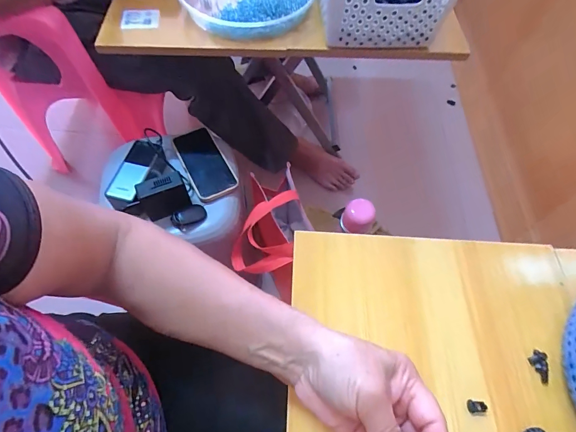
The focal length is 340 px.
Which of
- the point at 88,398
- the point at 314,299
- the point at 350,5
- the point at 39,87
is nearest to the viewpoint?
the point at 88,398

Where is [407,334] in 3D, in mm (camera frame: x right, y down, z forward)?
(118, 118, 336)

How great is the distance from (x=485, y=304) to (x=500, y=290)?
25mm

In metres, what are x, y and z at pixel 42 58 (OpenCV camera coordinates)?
(-0.495, -0.316, 0.679)

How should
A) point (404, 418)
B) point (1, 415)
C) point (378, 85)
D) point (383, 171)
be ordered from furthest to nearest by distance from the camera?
point (383, 171) → point (378, 85) → point (404, 418) → point (1, 415)

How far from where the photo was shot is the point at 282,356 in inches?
10.21

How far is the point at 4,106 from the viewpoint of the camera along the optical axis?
2.613ft

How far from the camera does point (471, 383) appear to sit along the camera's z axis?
31.5cm

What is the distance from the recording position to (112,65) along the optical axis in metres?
0.670

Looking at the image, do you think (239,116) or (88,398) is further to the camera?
(239,116)

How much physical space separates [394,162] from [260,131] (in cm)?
73.5

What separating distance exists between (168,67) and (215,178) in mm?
243

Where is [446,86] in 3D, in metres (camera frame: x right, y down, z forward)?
(0.566, -0.464, 1.209)

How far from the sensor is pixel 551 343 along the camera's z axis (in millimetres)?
337

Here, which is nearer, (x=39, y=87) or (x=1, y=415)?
(x=1, y=415)

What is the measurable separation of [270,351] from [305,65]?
41.14 inches

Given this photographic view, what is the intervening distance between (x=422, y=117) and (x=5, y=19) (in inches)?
47.87

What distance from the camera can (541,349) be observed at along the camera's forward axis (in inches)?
13.06

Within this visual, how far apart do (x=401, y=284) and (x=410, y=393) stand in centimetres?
13.1

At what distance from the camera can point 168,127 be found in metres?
0.797

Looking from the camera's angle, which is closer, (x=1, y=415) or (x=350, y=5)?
(x=1, y=415)

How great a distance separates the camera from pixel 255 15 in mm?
513

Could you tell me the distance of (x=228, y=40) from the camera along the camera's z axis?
53.4 centimetres
